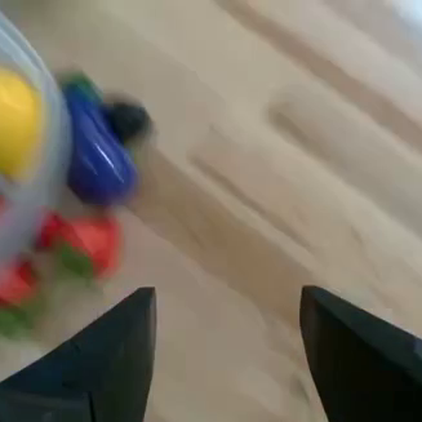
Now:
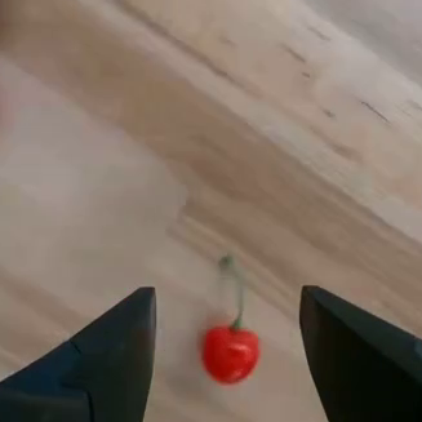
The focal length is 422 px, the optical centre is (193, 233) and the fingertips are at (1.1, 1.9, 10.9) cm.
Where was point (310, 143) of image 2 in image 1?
[353, 286]
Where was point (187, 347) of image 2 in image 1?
out of view
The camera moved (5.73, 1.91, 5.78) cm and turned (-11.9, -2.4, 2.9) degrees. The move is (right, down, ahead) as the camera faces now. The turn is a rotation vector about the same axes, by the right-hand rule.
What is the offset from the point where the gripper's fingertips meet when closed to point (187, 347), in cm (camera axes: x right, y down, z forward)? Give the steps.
Same point in image 1: out of view, so can't triangulate
Estimated depth ~ 19.5 cm
Right of the camera = (x - centre x) * depth / focal length = (187 - 193) * 19.5 / 422 = -0.3 cm
Down from the camera = (y - centre y) * depth / focal length = (347 - 233) * 19.5 / 422 = 5.3 cm
Offset = (right, down, depth) - fingertips = (-0.3, 5.3, 19.5) - (1.1, 1.9, 10.9) = (-1.4, 3.4, 8.6) cm
Is that point where the fingertips would close? no
